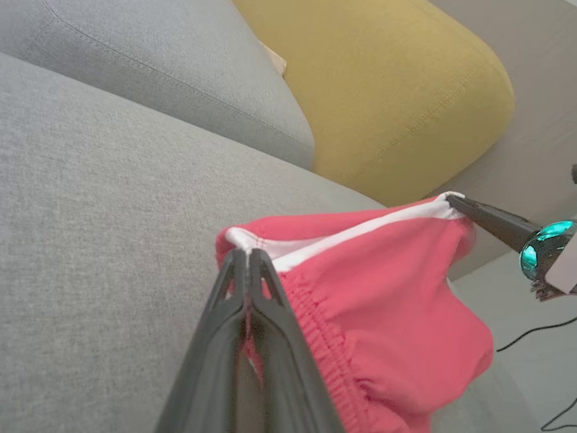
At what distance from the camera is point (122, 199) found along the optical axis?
0.162 m

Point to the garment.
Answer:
[381,308]

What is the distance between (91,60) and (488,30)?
975 mm

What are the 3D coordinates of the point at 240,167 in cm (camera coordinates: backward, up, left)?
(-29.0, 4.5, 4.5)

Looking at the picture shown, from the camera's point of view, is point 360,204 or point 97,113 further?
point 360,204

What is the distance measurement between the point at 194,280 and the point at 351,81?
27.51 inches

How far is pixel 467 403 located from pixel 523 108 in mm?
761

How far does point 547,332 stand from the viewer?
0.926 meters

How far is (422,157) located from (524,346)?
2.212 feet

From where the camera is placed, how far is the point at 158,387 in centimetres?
11.6

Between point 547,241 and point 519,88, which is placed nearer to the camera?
point 547,241

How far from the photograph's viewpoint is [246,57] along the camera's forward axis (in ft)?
2.062

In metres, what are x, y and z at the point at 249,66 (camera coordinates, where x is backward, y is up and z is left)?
(-0.602, 0.284, 0.074)

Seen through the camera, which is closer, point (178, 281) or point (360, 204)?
point (178, 281)

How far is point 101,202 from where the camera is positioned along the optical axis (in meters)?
0.151

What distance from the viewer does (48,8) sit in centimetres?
32.7

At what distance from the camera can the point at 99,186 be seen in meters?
0.157

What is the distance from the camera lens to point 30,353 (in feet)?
0.302
